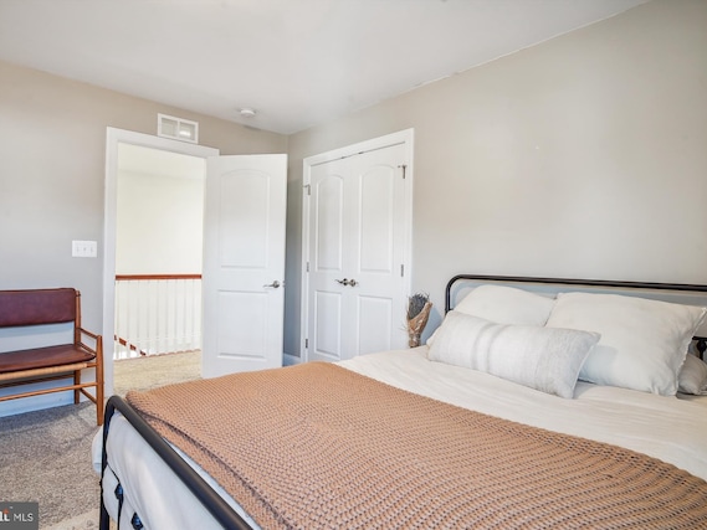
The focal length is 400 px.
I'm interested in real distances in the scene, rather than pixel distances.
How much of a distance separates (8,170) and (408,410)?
312cm

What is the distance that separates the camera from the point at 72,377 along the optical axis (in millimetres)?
2961

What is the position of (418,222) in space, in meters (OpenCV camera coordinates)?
(0.48, -0.32, 2.97)

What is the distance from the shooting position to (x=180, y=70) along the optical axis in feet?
9.02

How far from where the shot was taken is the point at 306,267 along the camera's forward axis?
3.90 metres

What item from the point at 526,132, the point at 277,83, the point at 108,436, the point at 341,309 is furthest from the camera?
the point at 341,309

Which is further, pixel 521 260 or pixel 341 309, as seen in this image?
pixel 341 309

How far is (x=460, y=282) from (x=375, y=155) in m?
1.30

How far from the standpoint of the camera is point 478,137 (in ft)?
8.61

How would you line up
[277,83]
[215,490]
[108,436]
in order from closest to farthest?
1. [215,490]
2. [108,436]
3. [277,83]

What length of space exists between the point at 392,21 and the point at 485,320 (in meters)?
1.68

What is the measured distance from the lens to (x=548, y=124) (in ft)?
7.53

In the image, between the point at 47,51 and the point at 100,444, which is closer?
the point at 100,444

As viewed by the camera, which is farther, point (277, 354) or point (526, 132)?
point (277, 354)

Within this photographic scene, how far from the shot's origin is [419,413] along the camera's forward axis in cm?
119

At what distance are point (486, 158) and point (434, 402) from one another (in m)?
1.82

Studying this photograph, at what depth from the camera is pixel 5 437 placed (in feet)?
7.79

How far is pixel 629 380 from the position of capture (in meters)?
1.51

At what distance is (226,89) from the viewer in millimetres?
3068

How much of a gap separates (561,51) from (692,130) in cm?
83

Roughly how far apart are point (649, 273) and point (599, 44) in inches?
48.8

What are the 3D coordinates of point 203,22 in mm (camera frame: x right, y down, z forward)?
(-837, -1347, 2192)

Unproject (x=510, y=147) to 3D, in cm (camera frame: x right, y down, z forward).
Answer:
(97, -73, 246)
